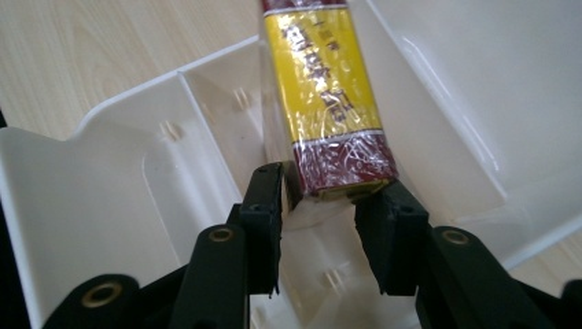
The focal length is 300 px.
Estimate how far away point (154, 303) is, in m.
0.061
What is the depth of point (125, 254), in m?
0.155
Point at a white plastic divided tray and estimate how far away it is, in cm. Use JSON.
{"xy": [103, 199], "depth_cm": 15.0}
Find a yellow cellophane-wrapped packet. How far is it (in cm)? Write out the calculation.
Pixel: (321, 96)
Edges: (285, 108), (369, 82)
Size in pixels = √((369 − 285)² + (108 − 82)²) = 88 px
Physical size ≈ 2.1 cm
Depth = focal length × physical size ÷ size in pixels = 300 × 2.1 ÷ 88 = 7.2 cm
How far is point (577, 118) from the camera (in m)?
0.147
